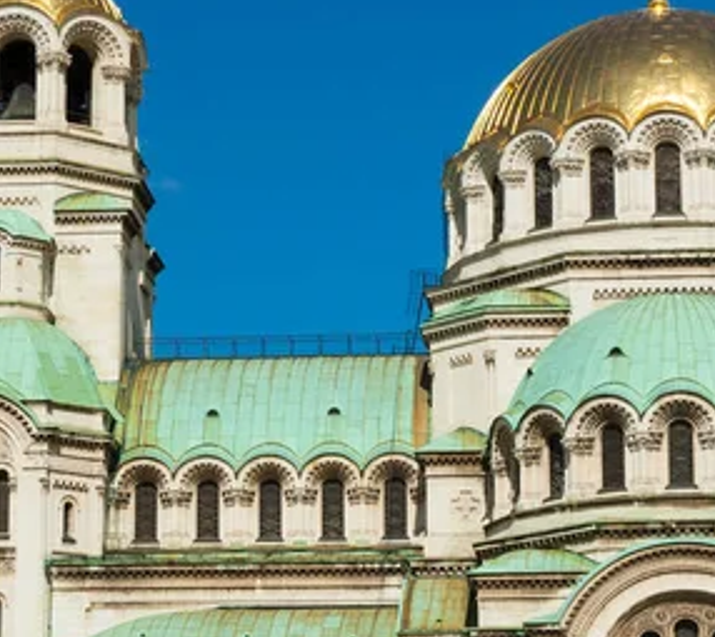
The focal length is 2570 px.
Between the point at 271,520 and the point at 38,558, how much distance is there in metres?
7.52

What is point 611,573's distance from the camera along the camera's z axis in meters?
65.5

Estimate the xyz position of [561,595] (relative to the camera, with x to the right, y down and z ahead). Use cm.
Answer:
(534, 727, 6719)

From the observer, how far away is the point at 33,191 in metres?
80.3

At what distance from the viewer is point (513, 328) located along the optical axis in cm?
7606

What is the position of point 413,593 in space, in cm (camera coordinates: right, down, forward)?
(154, 755, 7053)

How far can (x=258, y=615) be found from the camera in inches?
2881

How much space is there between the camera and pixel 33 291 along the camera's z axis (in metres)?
78.4

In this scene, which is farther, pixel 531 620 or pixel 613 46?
pixel 613 46

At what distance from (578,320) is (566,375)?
4.36 metres

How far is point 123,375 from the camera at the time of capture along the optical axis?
8015 cm

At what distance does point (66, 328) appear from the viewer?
79677 millimetres

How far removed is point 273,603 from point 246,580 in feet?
3.45

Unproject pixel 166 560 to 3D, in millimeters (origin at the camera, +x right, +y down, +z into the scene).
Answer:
(-5595, 7094, 75308)

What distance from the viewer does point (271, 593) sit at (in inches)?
2975

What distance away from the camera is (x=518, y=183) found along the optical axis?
3093 inches

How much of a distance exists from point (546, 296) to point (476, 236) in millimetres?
4265

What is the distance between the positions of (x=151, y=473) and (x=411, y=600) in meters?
10.8

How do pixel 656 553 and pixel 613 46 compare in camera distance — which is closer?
pixel 656 553

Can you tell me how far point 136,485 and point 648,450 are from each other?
55.4ft
